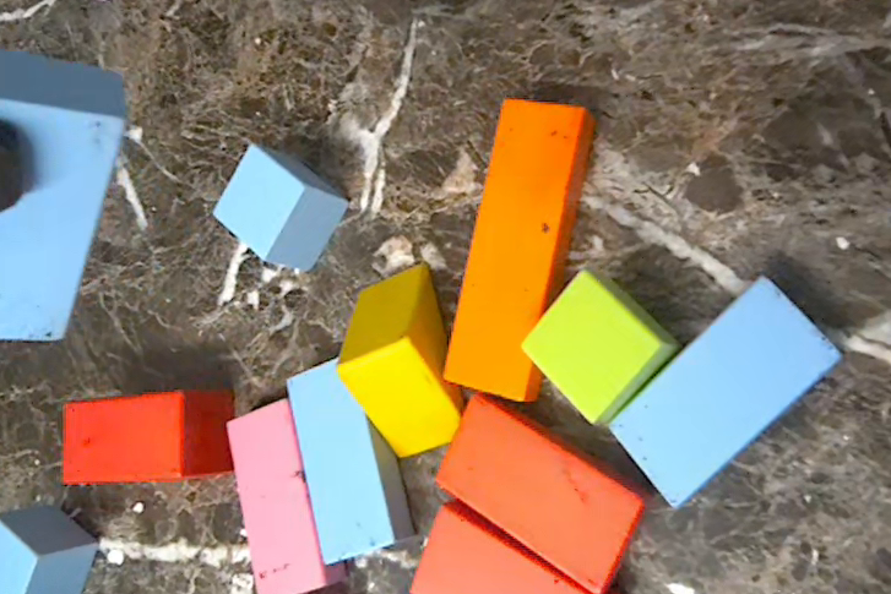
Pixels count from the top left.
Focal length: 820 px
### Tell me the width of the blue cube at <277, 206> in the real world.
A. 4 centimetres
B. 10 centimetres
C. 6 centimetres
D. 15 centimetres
A

